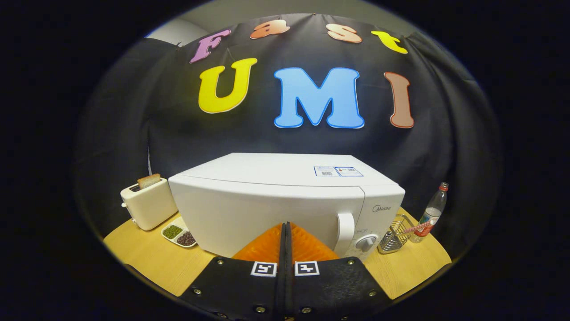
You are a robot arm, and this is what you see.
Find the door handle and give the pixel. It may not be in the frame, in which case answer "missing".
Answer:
(345, 232)
